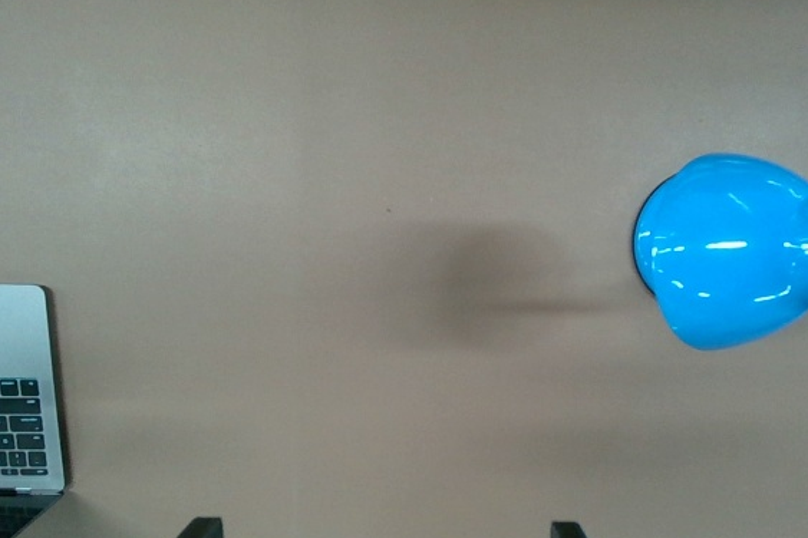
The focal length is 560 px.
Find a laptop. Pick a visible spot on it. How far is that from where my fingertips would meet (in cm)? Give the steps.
Where the fingertips would meet: at (391, 532), depth ~ 16.4 cm
Laptop: at (15, 428), depth ~ 54.5 cm
Forward = object depth - fingertip depth = 54.5 - 16.4 = 38.1 cm
Right of the fingertips ~ -39.9 cm
Down from the fingertips ~ 3.7 cm
Straight-line distance = sqrt(forward**2 + right**2 + down**2) = sqrt(38.1**2 + (-39.9)**2 + 3.7**2) = 55.3 cm
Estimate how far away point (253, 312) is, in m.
0.544
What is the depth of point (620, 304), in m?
0.557
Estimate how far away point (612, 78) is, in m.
0.519
